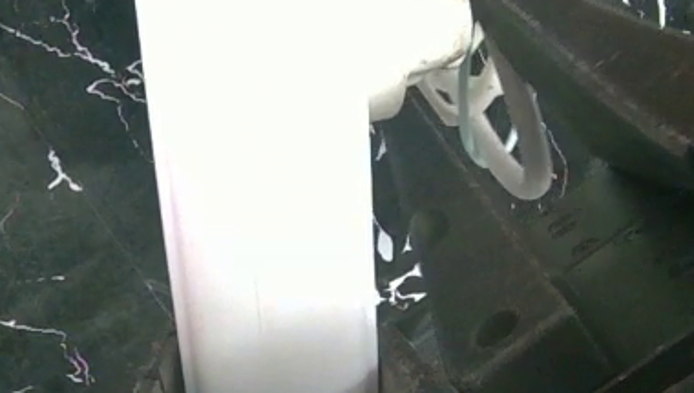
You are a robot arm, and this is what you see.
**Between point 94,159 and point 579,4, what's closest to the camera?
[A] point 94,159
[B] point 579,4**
B

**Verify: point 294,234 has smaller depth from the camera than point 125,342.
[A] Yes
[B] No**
A

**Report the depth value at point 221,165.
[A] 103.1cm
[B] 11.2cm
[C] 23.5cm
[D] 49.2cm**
B

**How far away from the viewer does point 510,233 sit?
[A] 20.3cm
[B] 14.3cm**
B

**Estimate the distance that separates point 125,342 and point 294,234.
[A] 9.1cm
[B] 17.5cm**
B

